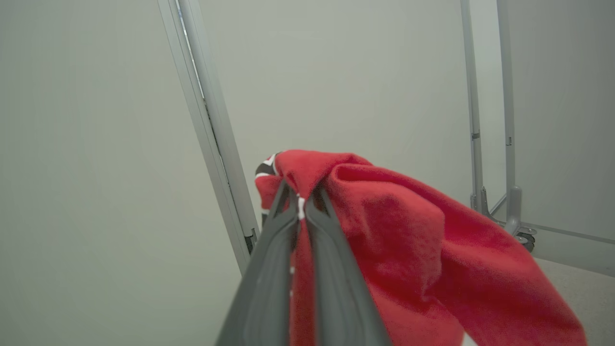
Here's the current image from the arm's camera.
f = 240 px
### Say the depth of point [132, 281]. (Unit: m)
around 0.414 m

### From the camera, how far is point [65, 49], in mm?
around 341 mm

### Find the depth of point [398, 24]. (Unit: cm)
around 71.1 cm

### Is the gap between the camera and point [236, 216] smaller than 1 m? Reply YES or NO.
YES

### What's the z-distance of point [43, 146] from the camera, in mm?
around 339 mm

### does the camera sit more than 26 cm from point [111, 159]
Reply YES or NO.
YES

